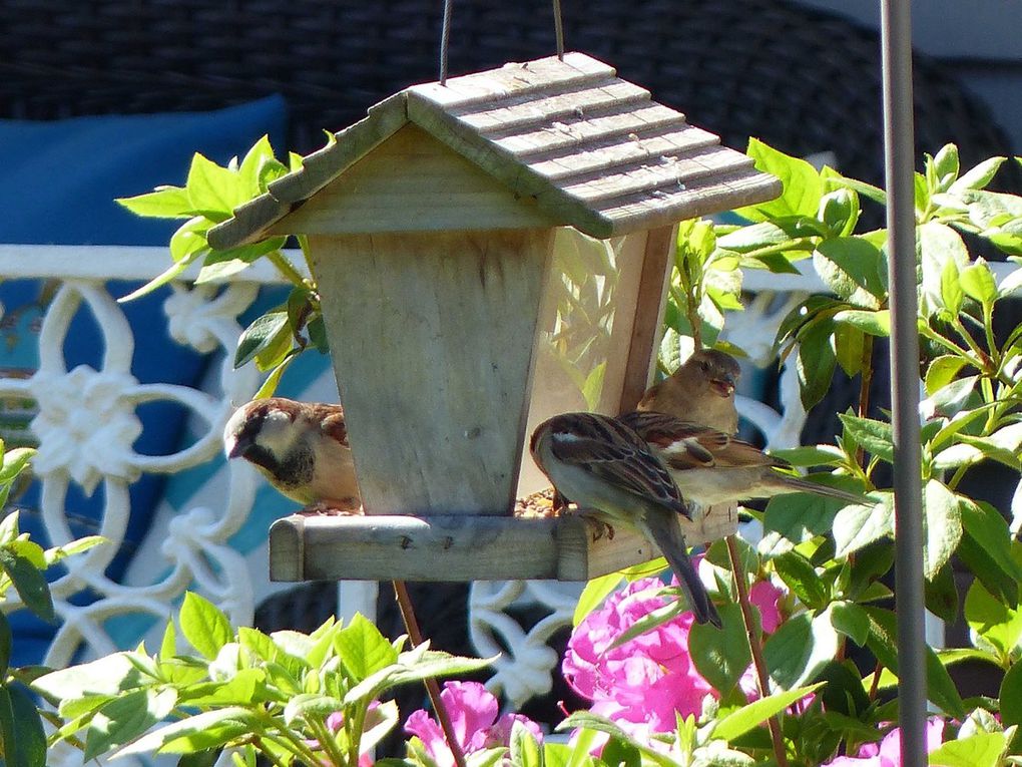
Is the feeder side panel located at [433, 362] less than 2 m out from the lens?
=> yes
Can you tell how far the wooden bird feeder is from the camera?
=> Roughly 1.22 m from the viewpoint.
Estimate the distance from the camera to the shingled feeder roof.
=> Around 1.16 m.
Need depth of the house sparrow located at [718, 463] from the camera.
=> The camera is 1.31 m from the house sparrow located at [718, 463].
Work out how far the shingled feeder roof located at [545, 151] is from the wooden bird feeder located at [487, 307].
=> It comes to 0.10 m.
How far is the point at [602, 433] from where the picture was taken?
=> 1.25 m from the camera.
